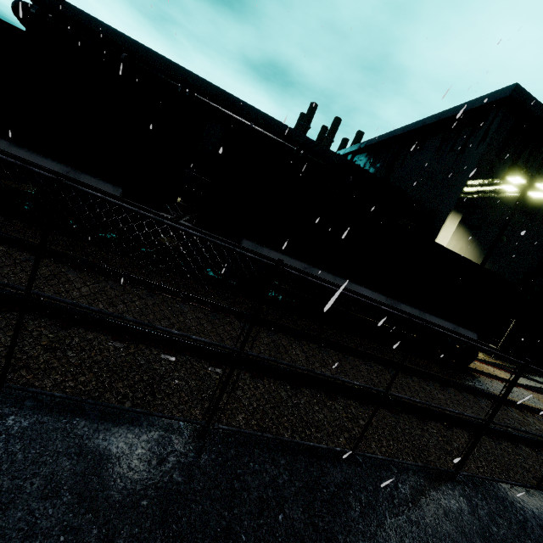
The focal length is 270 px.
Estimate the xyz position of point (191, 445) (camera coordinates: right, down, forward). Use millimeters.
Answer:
(-893, 1943, 3025)

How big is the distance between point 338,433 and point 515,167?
23.2 m

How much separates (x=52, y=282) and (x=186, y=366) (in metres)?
2.87

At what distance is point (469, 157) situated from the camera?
18.0 metres

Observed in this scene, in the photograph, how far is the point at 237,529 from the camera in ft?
8.55

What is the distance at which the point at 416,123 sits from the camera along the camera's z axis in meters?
23.8

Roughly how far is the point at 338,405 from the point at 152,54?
26.2 m

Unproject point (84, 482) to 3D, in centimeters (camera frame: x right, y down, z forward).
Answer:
(-155, 175, 225)

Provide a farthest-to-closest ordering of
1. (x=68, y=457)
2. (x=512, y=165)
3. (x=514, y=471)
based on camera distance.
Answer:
(x=512, y=165) > (x=514, y=471) > (x=68, y=457)

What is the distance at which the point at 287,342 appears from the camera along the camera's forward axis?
21.1 ft

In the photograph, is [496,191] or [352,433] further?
[496,191]

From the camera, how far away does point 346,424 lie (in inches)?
171

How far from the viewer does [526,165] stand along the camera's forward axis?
731 inches

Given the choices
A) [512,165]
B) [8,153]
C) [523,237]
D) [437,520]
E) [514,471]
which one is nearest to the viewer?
[437,520]

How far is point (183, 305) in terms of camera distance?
19.4 ft

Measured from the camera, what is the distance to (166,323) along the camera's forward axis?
4.94 m

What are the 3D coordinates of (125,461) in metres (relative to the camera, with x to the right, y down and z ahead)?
(-1.37, 1.78, 2.55)

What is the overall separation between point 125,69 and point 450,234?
25.8 m

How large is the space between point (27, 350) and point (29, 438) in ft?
3.73

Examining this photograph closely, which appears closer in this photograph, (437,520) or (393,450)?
(437,520)

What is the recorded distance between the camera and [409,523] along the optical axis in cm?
343

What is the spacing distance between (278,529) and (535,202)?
26.7m

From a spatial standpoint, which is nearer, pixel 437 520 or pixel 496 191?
pixel 437 520
